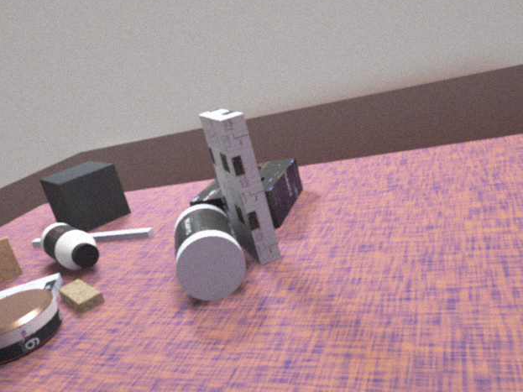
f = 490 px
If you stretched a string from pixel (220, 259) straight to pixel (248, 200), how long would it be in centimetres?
around 6.8 cm
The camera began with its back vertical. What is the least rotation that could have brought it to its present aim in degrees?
around 18°
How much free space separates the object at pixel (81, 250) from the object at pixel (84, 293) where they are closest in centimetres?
around 2.7 cm
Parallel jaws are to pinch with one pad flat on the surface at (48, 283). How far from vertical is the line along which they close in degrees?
around 1°
